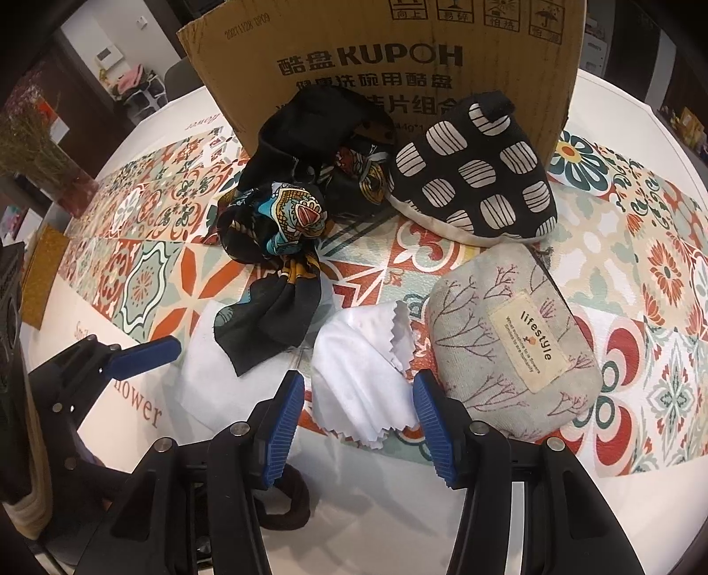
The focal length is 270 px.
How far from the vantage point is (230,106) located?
0.141m

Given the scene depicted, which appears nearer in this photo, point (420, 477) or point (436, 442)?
point (436, 442)

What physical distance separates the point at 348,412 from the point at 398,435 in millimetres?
32

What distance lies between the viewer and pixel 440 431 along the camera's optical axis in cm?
8.0

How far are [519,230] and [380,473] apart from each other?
0.477 feet

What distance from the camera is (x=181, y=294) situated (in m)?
0.185

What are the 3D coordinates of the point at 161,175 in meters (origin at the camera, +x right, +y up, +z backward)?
(-0.283, 0.185, -0.283)

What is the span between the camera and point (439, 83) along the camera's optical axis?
10.3 centimetres

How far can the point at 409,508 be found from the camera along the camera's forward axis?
107mm

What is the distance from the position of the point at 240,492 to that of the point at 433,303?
4.07 inches

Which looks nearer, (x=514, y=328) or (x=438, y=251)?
(x=514, y=328)

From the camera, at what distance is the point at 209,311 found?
172 mm

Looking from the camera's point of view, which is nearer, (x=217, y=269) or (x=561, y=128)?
(x=561, y=128)

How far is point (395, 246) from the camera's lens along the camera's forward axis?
0.158 m

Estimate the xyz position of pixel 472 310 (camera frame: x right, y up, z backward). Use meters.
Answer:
(0.051, -0.003, -0.114)

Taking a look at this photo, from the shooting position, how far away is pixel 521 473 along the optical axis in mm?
62

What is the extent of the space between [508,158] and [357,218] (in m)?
0.101
